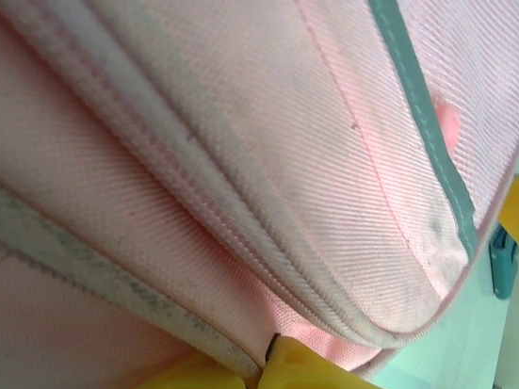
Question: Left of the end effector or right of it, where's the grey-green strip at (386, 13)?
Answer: right

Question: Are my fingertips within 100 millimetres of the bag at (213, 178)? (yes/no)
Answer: yes

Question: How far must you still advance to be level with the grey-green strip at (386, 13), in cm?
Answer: 3 centimetres

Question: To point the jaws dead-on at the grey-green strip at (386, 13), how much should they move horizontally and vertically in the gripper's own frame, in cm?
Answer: 3 centimetres to the right, 8 centimetres up

